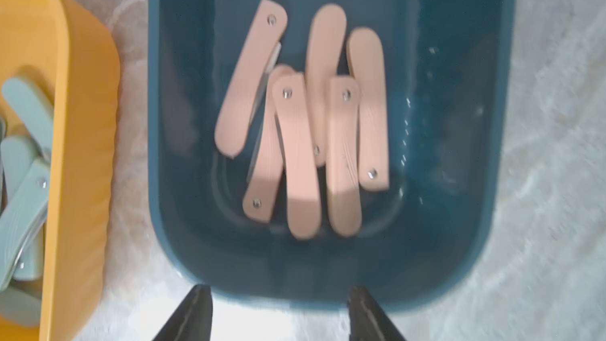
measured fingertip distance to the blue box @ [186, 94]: 111 mm.
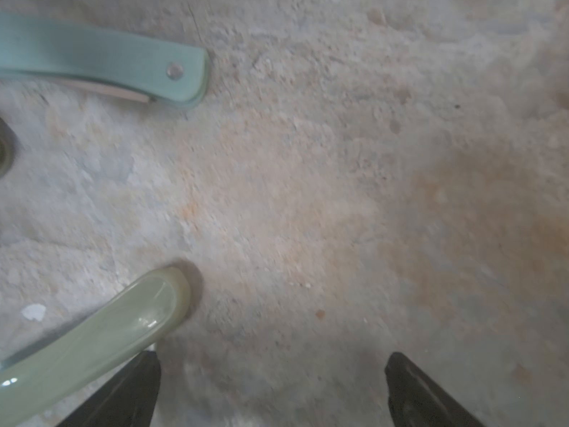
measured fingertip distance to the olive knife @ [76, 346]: 79 mm.
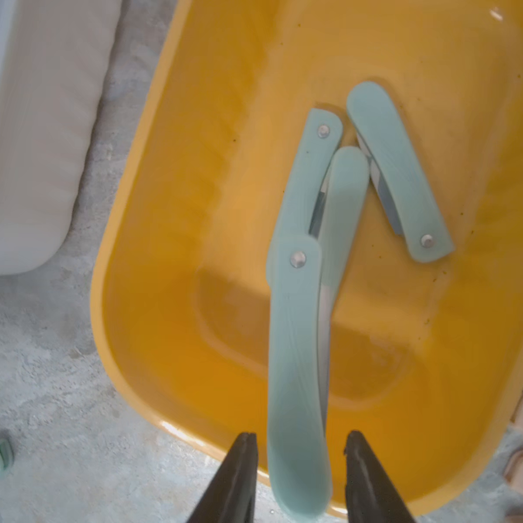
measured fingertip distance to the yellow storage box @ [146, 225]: 112 mm.
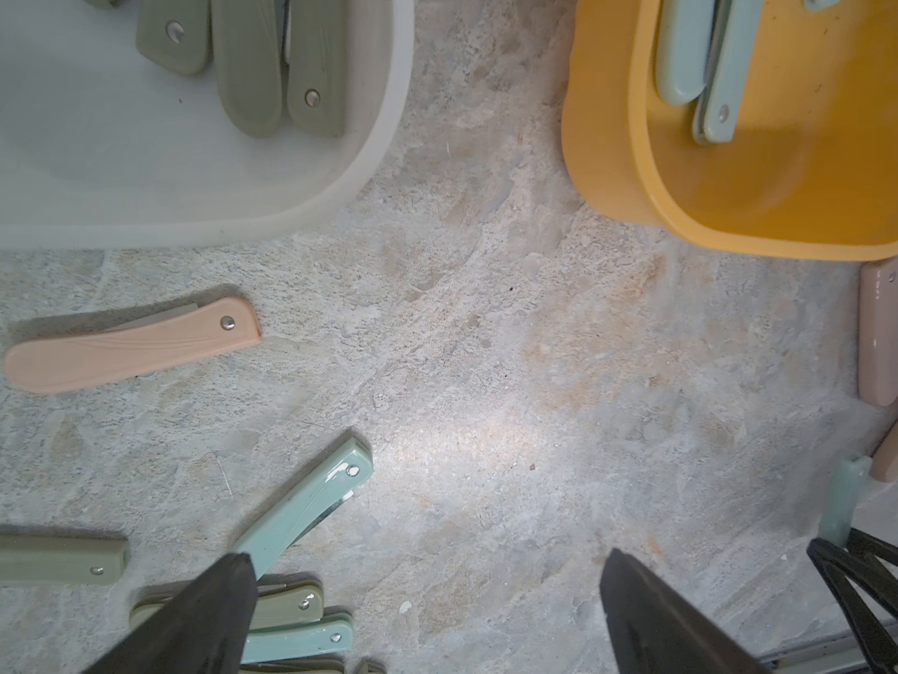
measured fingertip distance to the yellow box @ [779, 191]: 249 mm.
